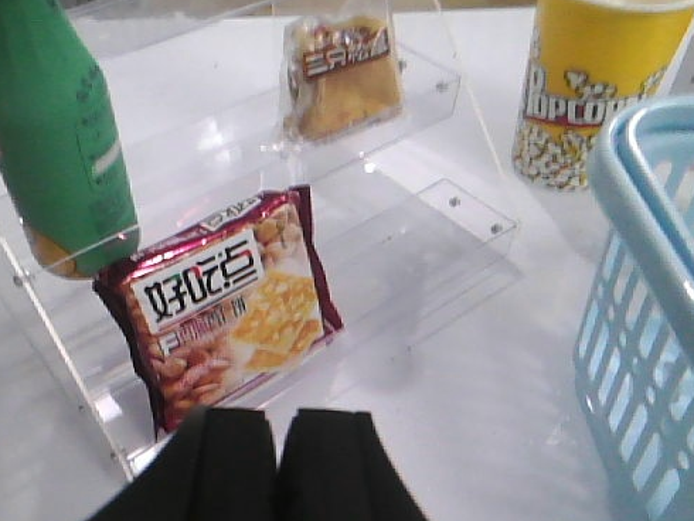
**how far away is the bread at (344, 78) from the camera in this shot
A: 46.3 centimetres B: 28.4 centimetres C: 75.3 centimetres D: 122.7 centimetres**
A

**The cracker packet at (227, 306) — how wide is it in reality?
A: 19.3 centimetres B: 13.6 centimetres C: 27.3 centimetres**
B

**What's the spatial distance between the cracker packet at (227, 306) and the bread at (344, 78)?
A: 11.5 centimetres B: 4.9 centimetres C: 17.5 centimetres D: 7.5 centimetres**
C

